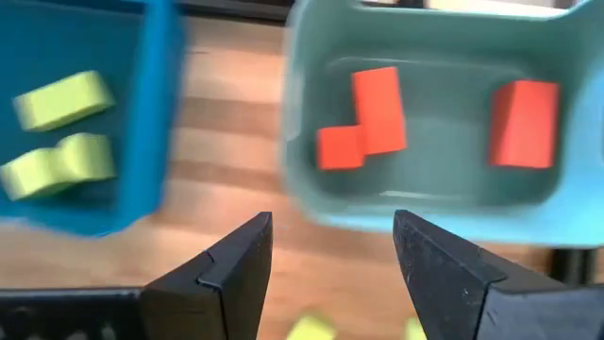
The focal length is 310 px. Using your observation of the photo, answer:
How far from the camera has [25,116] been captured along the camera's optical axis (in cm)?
26.7

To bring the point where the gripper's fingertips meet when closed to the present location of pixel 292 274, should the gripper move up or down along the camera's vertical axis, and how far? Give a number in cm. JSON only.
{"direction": "down", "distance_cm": 6.9}

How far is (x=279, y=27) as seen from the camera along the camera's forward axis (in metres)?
0.26

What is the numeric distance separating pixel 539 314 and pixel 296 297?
0.760 ft

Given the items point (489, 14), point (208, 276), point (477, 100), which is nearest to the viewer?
point (208, 276)

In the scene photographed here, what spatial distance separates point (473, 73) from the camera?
0.25 metres

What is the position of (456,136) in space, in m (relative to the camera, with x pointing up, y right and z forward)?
(0.029, 0.124, 0.255)

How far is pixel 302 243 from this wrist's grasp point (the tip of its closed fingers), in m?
0.16

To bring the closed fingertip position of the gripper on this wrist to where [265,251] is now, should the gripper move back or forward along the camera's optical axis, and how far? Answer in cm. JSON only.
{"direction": "back", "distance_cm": 1.8}

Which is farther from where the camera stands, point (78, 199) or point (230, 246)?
point (78, 199)

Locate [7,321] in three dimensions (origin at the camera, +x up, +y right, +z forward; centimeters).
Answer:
(-1.8, -3.5, 3.6)

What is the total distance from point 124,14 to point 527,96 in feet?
1.10

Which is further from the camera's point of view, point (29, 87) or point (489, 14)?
point (29, 87)

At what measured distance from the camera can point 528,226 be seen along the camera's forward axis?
0.715ft

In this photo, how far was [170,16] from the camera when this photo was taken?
0.22m

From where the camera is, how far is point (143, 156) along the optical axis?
21.6 centimetres

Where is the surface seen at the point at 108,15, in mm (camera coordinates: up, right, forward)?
(136, -175, 266)

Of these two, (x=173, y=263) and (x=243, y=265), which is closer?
(x=243, y=265)

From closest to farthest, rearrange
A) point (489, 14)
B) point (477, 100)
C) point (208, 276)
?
point (208, 276) → point (489, 14) → point (477, 100)

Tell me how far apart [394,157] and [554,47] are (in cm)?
13.7

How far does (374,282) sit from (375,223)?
102 mm

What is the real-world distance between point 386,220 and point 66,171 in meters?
0.26

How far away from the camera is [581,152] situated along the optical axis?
0.21m

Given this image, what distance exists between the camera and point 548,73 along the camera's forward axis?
23.7 centimetres

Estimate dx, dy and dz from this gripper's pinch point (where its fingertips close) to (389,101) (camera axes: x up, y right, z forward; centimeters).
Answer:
(6.9, 4.9, 11.4)

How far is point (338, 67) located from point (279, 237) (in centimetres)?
15.1

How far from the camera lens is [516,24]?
8.21 inches
